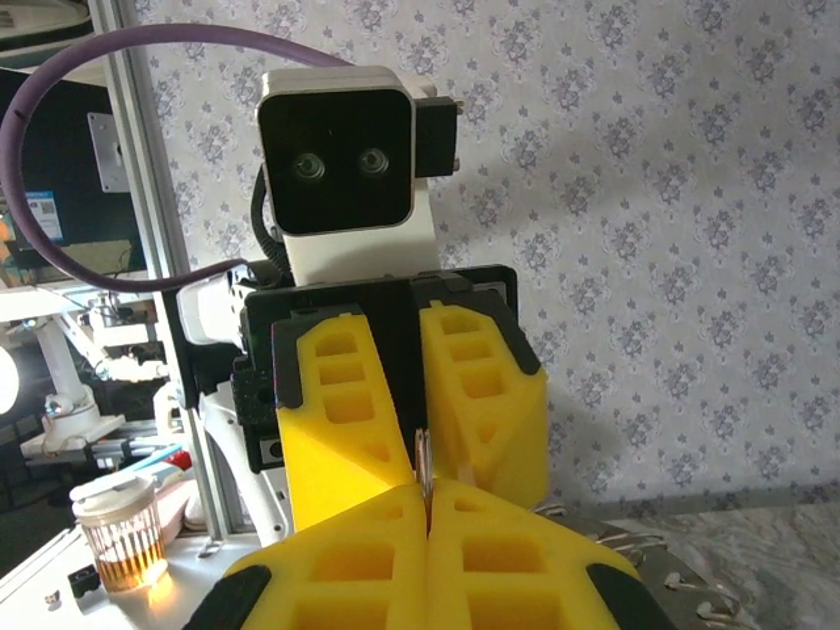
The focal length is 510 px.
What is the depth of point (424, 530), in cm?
7.3
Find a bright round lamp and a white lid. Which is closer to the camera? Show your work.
Bright round lamp: at (9, 381), depth ≈ 93.7 cm
White lid: at (112, 498), depth ≈ 62.8 cm
Depths: 62.8 < 93.7
Answer: white lid
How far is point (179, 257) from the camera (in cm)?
69.7
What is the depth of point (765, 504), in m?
0.704
